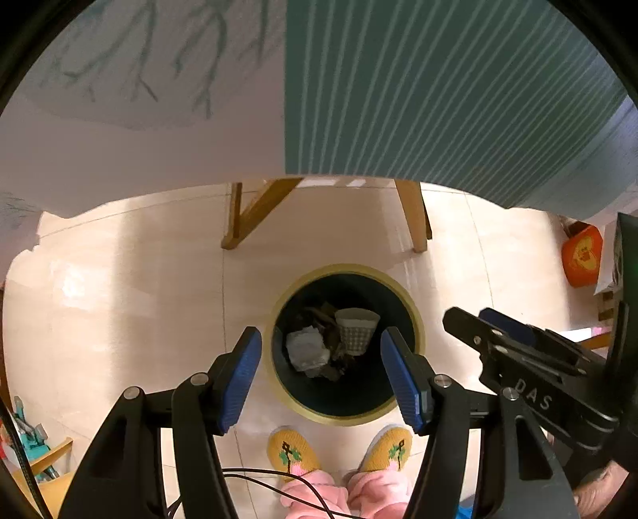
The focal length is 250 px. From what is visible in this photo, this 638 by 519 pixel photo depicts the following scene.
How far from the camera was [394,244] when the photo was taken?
25.33 inches

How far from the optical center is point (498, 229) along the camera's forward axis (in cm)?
70.4

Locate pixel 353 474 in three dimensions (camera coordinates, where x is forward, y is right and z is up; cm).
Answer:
(48.0, 9.4, -53.6)

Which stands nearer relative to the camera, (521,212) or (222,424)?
(222,424)

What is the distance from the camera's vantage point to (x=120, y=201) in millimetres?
609

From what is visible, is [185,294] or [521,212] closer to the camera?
[185,294]

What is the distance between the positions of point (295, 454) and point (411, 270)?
1.809 ft

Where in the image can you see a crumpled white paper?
(307, 349)

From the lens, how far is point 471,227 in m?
0.688

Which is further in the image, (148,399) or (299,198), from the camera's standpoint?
(299,198)

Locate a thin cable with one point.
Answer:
[264,471]

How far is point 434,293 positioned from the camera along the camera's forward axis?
2.030 feet

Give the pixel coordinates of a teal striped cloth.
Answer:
(438, 88)

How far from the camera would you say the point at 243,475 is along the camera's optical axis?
0.451 metres

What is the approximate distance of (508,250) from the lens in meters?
0.687

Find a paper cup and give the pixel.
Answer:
(356,327)

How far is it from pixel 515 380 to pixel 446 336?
60.1 centimetres

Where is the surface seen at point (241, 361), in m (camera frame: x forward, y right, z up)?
(0.091, -0.031, -0.036)

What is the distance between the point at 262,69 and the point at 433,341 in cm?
67.2

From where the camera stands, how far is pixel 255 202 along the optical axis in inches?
15.21

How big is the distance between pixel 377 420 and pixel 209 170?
25.12 inches
